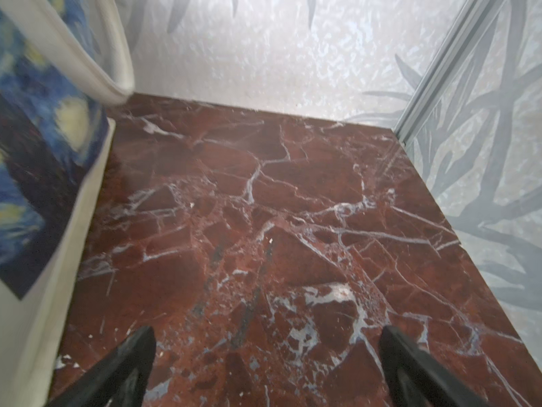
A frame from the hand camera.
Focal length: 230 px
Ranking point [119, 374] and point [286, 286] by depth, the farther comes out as point [286, 286].
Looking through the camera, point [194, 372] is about 17.1 centimetres away.
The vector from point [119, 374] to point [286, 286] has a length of 16.8 centimetres.
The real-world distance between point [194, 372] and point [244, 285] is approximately 7.4 centimetres.
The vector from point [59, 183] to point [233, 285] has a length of 14.9 centimetres.
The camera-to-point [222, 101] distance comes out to 45.5 centimetres.
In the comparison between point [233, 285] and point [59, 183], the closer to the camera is point [59, 183].
